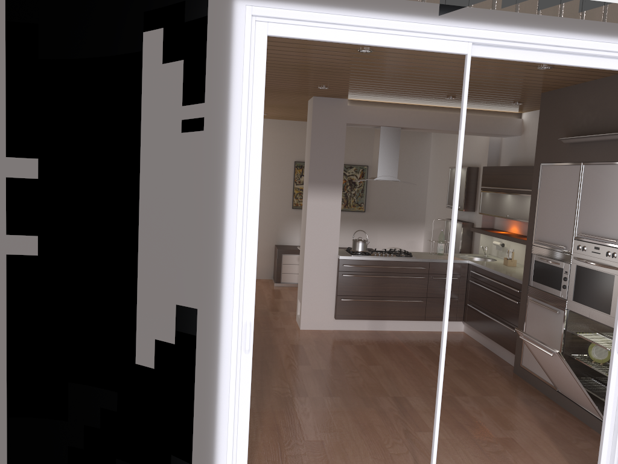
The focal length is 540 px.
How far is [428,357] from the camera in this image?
559 cm

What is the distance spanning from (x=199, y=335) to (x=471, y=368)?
3.52 metres

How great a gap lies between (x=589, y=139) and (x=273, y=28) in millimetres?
2877

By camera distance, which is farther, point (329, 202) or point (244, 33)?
point (329, 202)

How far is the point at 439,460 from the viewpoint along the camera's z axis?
353cm

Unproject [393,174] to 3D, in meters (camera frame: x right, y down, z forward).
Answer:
(1.00, -0.68, 6.35)

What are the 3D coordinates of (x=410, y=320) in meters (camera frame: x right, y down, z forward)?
(1.21, 1.06, 6.43)

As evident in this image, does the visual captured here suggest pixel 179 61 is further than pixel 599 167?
No

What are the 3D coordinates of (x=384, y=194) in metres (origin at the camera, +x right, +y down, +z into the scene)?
(1.32, -0.66, 9.31)

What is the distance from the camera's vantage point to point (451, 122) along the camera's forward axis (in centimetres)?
630

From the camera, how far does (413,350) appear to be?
5781 mm

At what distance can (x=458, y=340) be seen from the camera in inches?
246

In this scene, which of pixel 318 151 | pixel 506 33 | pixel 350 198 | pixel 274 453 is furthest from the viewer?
pixel 350 198

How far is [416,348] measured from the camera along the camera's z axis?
19.2 ft

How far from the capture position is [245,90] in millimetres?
2575

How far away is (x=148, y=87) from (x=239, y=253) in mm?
892

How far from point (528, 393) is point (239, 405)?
3.11 m

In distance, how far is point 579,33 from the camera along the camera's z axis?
109 inches

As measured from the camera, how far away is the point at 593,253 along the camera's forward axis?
4191 millimetres

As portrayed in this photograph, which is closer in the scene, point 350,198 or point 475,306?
point 475,306

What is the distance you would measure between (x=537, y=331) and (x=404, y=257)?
185 centimetres

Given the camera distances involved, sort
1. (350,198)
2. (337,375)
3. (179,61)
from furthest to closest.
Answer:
(350,198) → (337,375) → (179,61)

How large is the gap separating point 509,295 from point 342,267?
72.2 inches
